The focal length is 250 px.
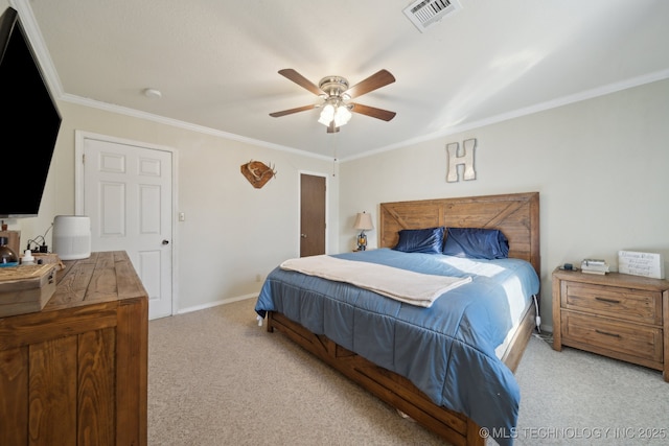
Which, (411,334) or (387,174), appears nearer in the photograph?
(411,334)

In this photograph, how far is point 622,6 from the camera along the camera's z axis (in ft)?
4.96

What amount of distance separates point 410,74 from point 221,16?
1498mm

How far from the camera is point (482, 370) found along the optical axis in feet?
3.83

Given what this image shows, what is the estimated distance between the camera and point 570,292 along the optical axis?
226 centimetres

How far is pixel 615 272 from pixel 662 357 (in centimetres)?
73

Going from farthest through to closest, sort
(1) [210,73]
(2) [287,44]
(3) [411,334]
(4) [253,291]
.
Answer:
(4) [253,291]
(1) [210,73]
(2) [287,44]
(3) [411,334]

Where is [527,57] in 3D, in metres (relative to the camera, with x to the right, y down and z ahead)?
(1.51, -1.30, 1.97)

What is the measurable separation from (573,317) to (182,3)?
3795 mm

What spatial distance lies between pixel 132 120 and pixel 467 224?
14.0ft

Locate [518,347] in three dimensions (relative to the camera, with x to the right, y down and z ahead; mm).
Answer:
(1499, 1011, 2045)

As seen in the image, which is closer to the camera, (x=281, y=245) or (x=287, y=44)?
(x=287, y=44)

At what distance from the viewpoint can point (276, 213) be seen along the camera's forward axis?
13.8 feet

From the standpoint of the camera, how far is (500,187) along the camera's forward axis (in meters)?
3.09

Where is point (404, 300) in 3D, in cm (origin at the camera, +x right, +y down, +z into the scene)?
(42, 47, 154)

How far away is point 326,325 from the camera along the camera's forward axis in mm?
1937

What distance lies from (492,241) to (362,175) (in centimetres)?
245

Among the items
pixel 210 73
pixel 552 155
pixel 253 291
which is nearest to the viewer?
pixel 210 73

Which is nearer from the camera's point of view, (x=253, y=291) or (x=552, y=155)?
(x=552, y=155)

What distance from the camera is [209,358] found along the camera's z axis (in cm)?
222

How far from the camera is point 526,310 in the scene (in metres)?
2.35

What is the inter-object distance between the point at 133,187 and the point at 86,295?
2649 millimetres

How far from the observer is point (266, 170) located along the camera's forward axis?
399 cm
